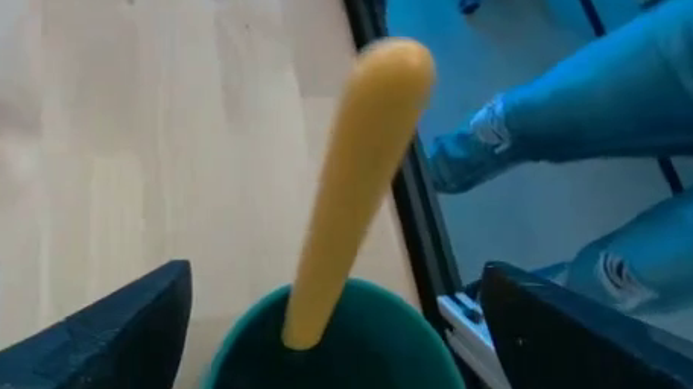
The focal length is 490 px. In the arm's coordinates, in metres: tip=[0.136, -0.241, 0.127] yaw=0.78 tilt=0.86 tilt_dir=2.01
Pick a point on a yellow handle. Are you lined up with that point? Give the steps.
Yellow handle: at (394, 73)
Where the gripper would land if lowered straight down: (276, 313)
Gap right in the image ≈ -0.007 m (measured parallel to the ground, though from here the point appears right of the landing spot)
Gap up in the image ≈ 0.024 m
Image right, in the arm's axes = (cos(yaw), sin(yaw)) = (cos(0.78), sin(0.78)) = (0.711, 0.703)
Image up, in the arm's axes = (-sin(yaw), cos(yaw)) = (-0.703, 0.711)
Move = gap right × image right + gap up × image up = -0.007 × (0.711, 0.703) + 0.024 × (-0.703, 0.711) = (-0.022, 0.012) m
Target = tip + move = (0.136, -0.241) + (-0.022, 0.012) = (0.114, -0.229) m
Length of the move = √((-0.022)² + 0.012²) = 0.025 m
Lined up (within 0.02 m)? 0.025 ≥ 0.02, so no
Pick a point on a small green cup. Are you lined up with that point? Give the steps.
Small green cup: at (391, 368)
Where the gripper would land if lowered straight down: (276, 313)
Gap right in the image ≈ 0.043 m
Gap up in the image ≈ -0.012 m
Image right, in the arm's axes = (cos(yaw), sin(yaw)) = (cos(0.78), sin(0.78)) = (0.711, 0.703)
Image up, in the arm's axes = (-sin(yaw), cos(yaw)) = (-0.703, 0.711)
Move = gap right × image right + gap up × image up = 0.043 × (0.711, 0.703) + (-0.012) × (-0.703, 0.711) = (0.039, 0.022) m
Target = tip + move = (0.136, -0.241) + (0.039, 0.022) = (0.175, -0.219) m
Length of the move = √(0.039² + 0.022²) = 0.045 m
Lined up (within 0.02 m)? 0.045 ≥ 0.02, so no
